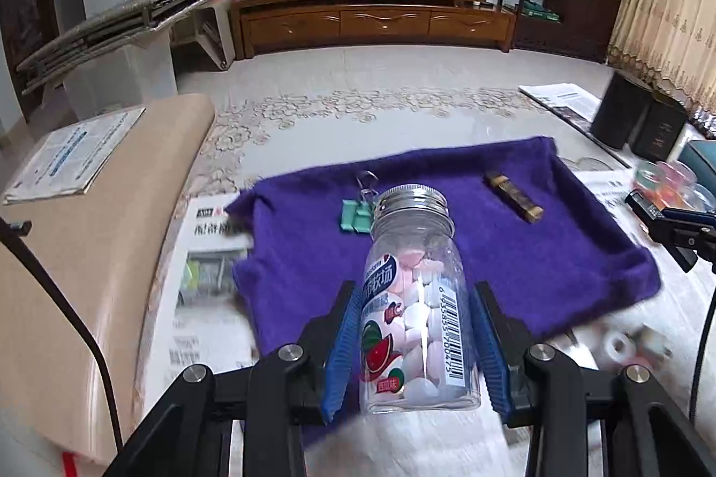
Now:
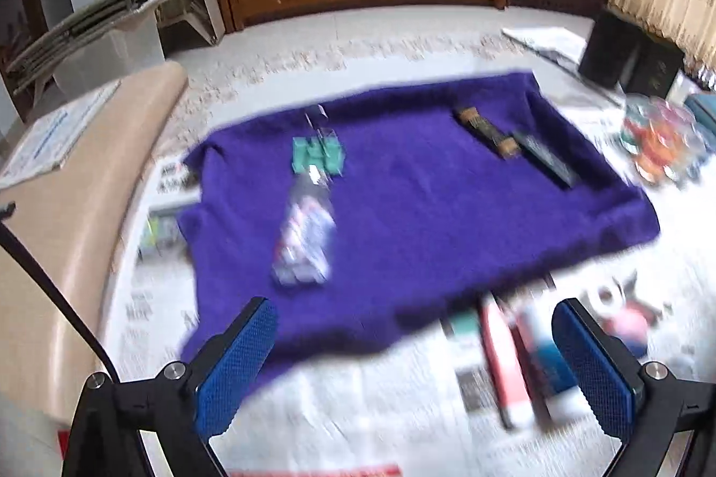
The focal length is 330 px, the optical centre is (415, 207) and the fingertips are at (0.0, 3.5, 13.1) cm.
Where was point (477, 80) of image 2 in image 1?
[504, 143]
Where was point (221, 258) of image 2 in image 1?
[280, 310]
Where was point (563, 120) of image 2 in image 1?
[581, 187]
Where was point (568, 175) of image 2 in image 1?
[585, 239]
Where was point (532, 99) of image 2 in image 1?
[554, 166]
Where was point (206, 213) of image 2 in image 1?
[262, 267]
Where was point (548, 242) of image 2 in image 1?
[570, 301]
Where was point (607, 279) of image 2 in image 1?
[619, 332]
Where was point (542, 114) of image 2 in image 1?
[563, 180]
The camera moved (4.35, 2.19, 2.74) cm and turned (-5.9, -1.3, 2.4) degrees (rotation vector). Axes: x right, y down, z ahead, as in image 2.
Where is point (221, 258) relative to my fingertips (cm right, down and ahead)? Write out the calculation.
Match in image 1: (280, 310)
Lens distortion: too large to triangulate
Depth by eye ≈ 19.0 cm
Right of the camera ≈ -12.9 cm
Down from the camera ≈ 3.4 cm
Offset = (right, down, depth) - fingertips = (-12.9, 3.4, 19.0) - (0.0, 3.5, 13.1) = (-12.9, -0.1, 5.9) cm
Is that point where the fingertips would close? no
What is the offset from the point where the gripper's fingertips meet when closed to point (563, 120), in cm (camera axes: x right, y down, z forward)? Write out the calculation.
Match in image 1: (581, 187)
Lens distortion: too large to triangulate
Depth by eye ≈ 29.0 cm
Right of the camera ≈ 14.4 cm
Down from the camera ≈ -8.4 cm
Offset = (right, down, depth) - fingertips = (14.4, -8.4, 29.0) - (0.0, 3.5, 13.1) = (14.4, -11.9, 15.9) cm
Is that point where the fingertips would close? no
